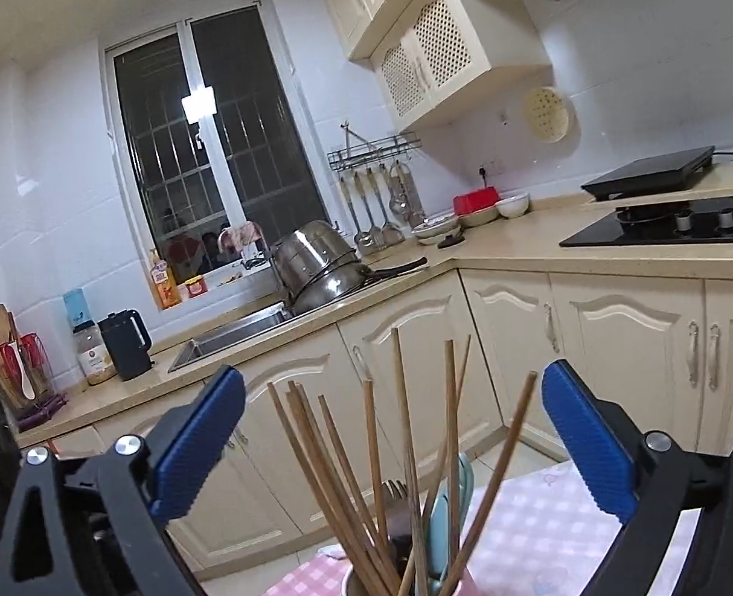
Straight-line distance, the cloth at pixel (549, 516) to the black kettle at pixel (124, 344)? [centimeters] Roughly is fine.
131 centimeters

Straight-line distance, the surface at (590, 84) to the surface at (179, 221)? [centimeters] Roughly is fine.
175 centimeters

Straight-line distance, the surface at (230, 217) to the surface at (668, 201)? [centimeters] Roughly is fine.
161 centimeters

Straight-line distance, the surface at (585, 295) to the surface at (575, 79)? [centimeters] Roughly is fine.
84 centimeters

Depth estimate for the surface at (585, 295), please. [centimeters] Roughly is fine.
72 centimeters

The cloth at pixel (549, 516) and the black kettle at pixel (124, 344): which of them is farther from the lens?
the black kettle

